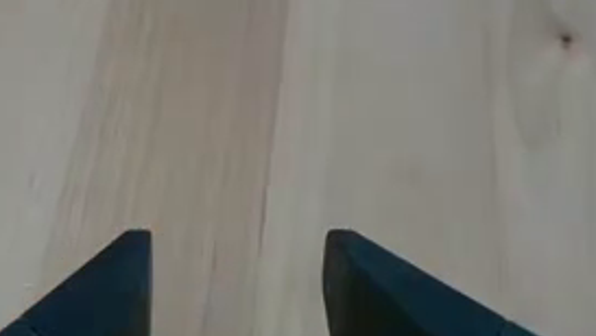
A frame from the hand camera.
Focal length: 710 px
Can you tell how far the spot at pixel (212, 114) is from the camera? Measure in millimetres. 171 mm
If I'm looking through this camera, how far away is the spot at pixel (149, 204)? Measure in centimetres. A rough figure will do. 16 cm
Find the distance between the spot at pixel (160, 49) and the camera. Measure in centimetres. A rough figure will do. 18 cm
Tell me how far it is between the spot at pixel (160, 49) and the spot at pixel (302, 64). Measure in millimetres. 37 mm
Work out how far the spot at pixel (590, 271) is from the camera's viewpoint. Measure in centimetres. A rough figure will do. 15 cm
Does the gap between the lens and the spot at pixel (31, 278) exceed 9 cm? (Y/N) Y
